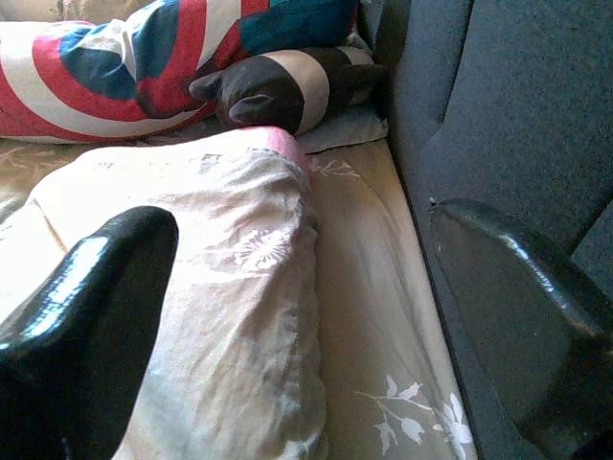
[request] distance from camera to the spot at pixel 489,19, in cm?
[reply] 31.8
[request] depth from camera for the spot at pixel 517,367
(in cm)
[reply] 7.1
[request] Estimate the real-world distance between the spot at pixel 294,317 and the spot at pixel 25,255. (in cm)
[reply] 30.5
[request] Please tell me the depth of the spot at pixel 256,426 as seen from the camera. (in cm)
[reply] 26.0
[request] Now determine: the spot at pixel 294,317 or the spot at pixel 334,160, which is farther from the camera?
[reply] spot at pixel 334,160
